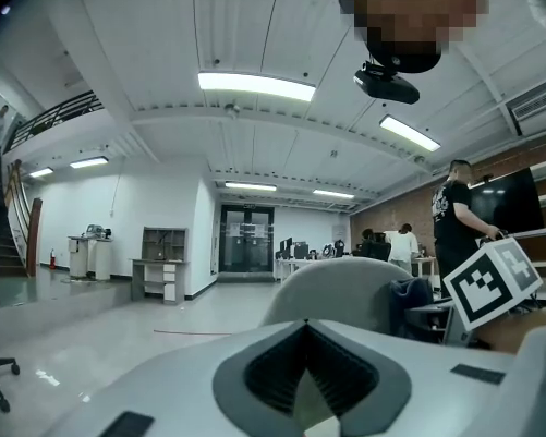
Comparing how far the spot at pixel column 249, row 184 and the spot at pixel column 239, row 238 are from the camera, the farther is the spot at pixel column 239, row 238.
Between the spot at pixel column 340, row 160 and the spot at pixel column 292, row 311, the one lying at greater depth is the spot at pixel column 340, row 160.
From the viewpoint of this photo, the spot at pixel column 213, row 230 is 16 ft away.
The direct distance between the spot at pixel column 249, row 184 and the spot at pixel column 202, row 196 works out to 4 ft.
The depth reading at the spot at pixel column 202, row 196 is 12 ft.
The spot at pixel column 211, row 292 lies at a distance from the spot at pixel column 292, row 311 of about 13 ft.
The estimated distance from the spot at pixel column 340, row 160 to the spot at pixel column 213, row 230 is 13 ft.
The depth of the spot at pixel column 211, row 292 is 12 ft.
